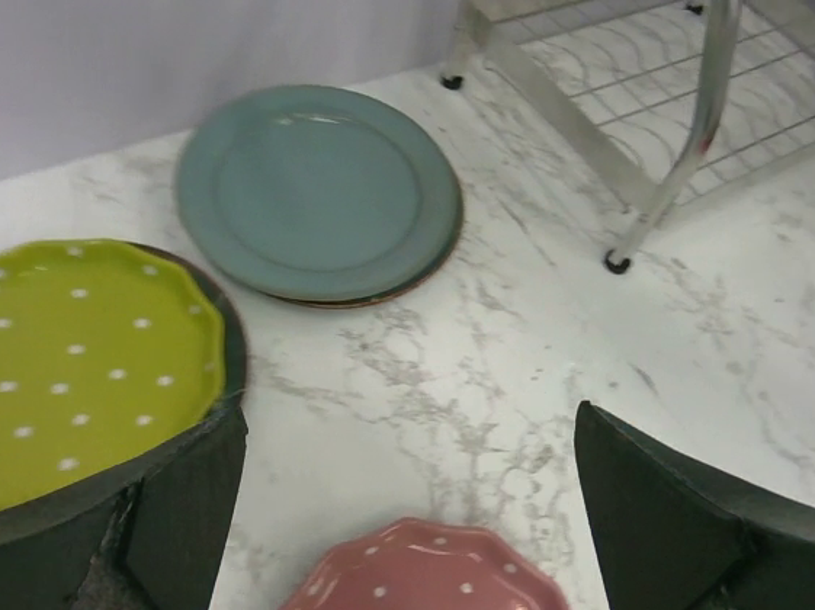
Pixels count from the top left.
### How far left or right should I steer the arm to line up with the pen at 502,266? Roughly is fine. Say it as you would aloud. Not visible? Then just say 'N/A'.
N/A

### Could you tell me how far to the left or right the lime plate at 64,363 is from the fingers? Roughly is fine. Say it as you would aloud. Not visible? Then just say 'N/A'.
left by twenty-two centimetres

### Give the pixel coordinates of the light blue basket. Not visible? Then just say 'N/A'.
N/A

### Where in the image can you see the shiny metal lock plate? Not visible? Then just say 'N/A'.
N/A

